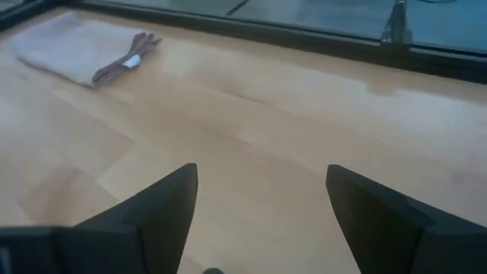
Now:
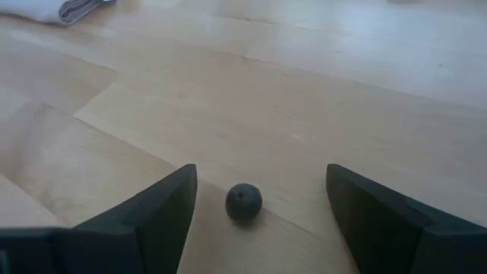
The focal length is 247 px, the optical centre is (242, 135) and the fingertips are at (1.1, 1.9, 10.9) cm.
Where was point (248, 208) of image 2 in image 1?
out of view
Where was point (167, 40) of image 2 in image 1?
[175, 112]
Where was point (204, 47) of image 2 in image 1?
[205, 123]
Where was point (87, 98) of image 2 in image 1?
[109, 163]
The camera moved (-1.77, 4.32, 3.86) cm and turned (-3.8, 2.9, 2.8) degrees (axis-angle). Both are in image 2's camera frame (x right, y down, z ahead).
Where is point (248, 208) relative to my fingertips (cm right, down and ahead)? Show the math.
Match in image 1: out of view, so can't triangulate
Estimated depth ≈ 10.1 cm
Right of the camera = (x - centre x) * depth / focal length = (248 - 242) * 10.1 / 247 = 0.2 cm
Down from the camera = (y - centre y) * depth / focal length = (208 - 135) * 10.1 / 247 = 3.0 cm
Offset = (right, down, depth) - fingertips = (0.2, 3.0, 10.1) - (1.1, 1.9, 10.9) = (-0.9, 1.1, -0.8) cm
Would closing now pinch that exact spot? yes
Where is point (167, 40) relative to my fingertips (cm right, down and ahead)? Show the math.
Match in image 1: (175, 112)
Lens distortion: small
With the camera's turn undone = (175, 112) rotated by (3.8, -2.9, -2.8) degrees = (159, 99)
Parallax in y = 99 - 40 = 59 px
Pixels from centre = 99 - 135 = -36 px
Depth = (focal length * move down - pixels from centre * move ahead) / parallax = (247 * 4.32 - (-36) * 3.86) / 59 = (1067.04 - (-138.96)) / 59 = 1206 / 59 = 20.4 cm
Right of the camera = (x - centre x) * depth / focal length = (167 - 242) * 20.4 / 247 = -6.2 cm
Down from the camera = (y - centre y) * depth / focal length = (40 - 135) * 20.4 / 247 = -7.8 cm
Offset = (right, down, depth) - fingertips = (-6.2, -7.8, 20.4) - (1.1, 1.9, 10.9) = (-7.3, -9.7, 9.5) cm
Would closing now pinch that exact spot? no
